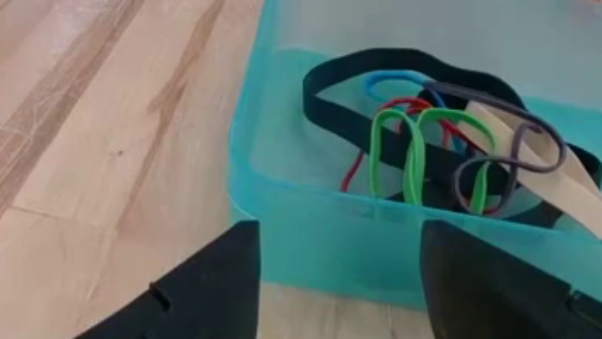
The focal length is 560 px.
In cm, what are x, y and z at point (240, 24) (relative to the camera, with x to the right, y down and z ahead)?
(-3.9, -9.2, 35.1)

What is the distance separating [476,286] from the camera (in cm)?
8.3

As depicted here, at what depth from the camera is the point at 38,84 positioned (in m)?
0.279

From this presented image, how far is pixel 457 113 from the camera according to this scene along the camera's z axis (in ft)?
0.842

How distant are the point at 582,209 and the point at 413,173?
7.6cm

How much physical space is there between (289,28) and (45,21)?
143 mm

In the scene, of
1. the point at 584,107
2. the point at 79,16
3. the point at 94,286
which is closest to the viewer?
the point at 94,286

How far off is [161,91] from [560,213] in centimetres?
20.3

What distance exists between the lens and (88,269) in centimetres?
21.5

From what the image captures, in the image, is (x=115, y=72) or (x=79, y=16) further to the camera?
(x=79, y=16)

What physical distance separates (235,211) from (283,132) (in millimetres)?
97

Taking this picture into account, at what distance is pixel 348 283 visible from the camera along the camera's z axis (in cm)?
22.2

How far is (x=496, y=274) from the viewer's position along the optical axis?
8.2 centimetres

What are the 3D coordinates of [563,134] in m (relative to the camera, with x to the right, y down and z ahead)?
(0.158, -0.021, 0.336)

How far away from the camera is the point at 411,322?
0.746ft

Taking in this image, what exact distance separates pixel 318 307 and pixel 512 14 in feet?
0.690

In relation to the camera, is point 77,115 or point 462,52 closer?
point 77,115

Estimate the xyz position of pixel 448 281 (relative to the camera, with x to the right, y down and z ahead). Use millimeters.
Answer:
(24, 18, 93)

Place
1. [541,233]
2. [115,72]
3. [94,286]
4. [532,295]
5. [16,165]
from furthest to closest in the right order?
[115,72] → [16,165] → [94,286] → [541,233] → [532,295]

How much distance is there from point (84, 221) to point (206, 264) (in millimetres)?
164

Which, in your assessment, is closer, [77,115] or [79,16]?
[77,115]

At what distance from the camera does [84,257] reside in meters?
0.218

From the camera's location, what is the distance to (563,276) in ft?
0.663
